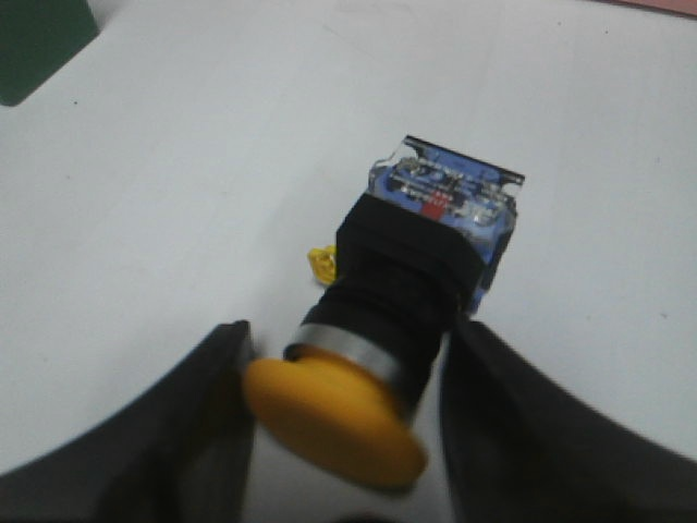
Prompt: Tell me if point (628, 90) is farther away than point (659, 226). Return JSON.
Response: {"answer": true}

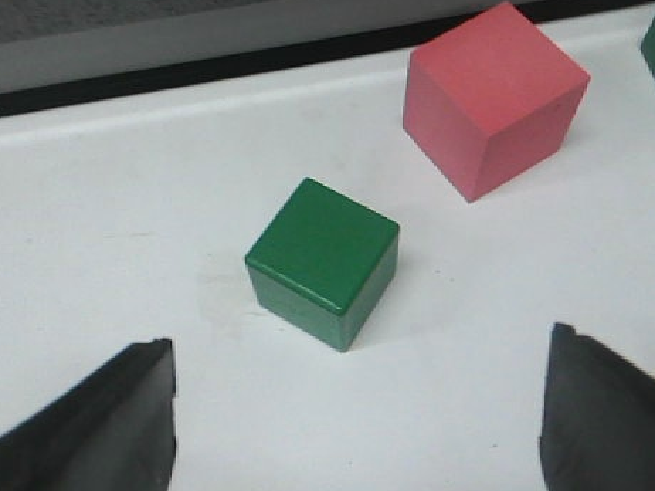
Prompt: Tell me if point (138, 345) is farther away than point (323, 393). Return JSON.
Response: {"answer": false}

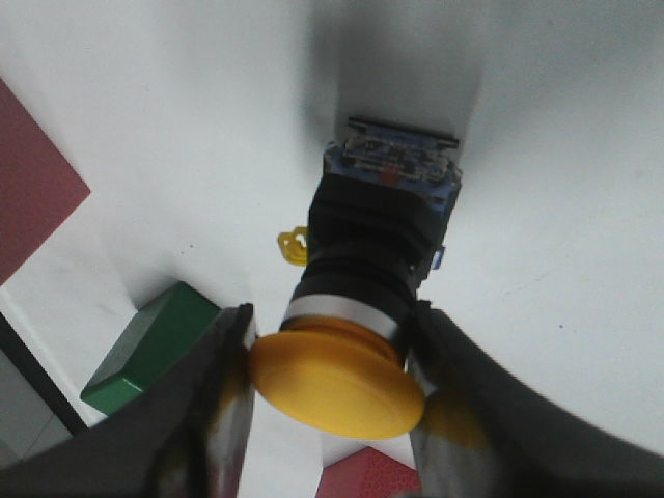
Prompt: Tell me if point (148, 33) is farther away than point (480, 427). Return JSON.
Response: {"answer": true}

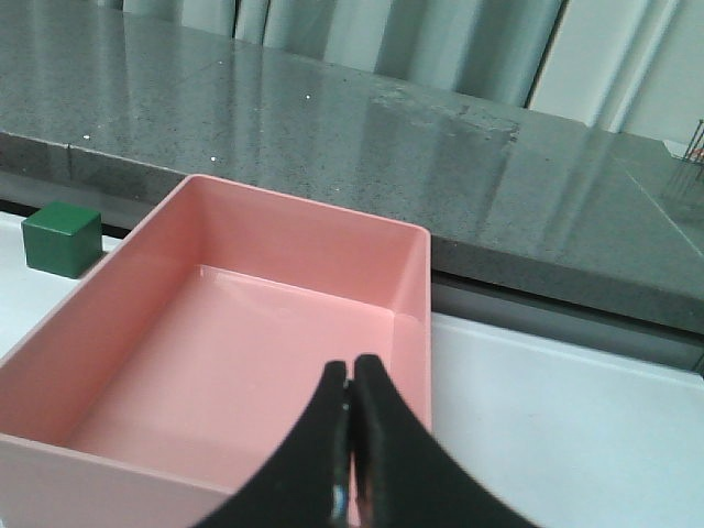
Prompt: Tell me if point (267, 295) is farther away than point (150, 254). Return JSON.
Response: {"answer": true}

